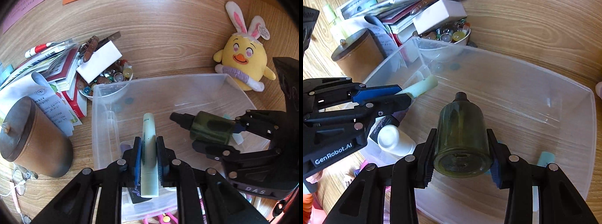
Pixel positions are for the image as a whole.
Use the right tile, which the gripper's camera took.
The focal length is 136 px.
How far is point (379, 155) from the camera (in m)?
0.160
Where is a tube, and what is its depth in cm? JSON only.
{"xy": [421, 87], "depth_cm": 14.9}
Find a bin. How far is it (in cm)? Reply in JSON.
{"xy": [507, 59], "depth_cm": 13.4}
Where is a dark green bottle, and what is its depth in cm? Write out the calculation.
Position in the image: (462, 130)
Edges: (437, 140), (486, 130)
Size in the image = √((486 - 437)² + (140 - 130)²) = 50 px
Real size ≈ 3.5 cm
Depth = focal length × real size / size in the image = 136 × 3.5 / 50 = 9.5 cm
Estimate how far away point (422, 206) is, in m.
0.119
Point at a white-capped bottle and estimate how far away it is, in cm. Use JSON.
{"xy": [395, 143], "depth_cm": 11.6}
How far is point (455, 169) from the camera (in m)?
0.085
